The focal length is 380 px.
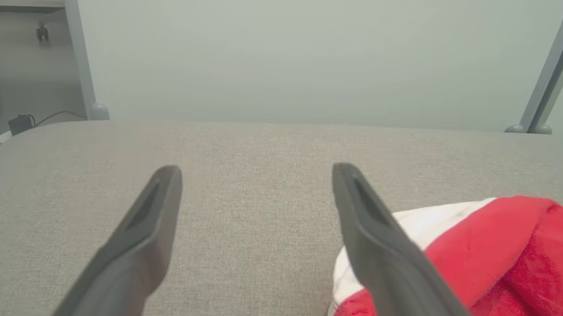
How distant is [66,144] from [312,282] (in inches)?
14.18

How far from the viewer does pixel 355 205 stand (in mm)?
88

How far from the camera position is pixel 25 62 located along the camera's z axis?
1812 mm

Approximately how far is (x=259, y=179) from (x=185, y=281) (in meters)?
0.145

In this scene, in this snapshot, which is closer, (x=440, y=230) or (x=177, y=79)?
(x=440, y=230)

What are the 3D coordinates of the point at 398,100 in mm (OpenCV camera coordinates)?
(259, -128, 849)

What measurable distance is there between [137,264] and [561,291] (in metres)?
0.274

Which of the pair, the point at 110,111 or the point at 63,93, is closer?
the point at 110,111

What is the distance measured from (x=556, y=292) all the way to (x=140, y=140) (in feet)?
1.434

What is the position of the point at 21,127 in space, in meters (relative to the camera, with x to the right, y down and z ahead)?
(-0.807, -0.093, 1.126)

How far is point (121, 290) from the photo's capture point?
0.068 m

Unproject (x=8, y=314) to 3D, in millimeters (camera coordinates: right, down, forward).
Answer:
(-195, 113, 259)

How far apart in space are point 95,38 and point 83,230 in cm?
57.6

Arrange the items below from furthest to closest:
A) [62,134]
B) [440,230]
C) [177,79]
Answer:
1. [177,79]
2. [62,134]
3. [440,230]

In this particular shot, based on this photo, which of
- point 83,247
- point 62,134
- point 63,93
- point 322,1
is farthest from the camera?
point 63,93

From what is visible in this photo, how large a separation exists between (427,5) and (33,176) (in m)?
0.725

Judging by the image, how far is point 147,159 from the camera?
0.432m

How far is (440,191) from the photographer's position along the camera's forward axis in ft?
1.316

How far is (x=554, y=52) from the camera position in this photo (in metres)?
0.799

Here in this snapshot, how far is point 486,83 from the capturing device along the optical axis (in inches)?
32.76

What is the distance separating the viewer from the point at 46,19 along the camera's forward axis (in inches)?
98.32

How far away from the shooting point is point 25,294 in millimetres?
273

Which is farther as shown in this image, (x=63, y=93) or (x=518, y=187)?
(x=63, y=93)
